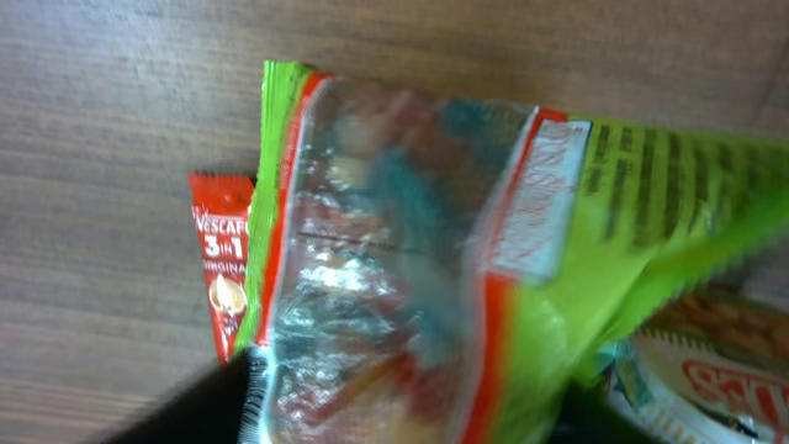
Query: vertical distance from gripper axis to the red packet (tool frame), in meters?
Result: 0.016 up
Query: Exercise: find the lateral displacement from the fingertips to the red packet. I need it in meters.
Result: 0.068 left
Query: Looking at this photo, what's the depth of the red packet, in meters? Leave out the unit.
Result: 0.158
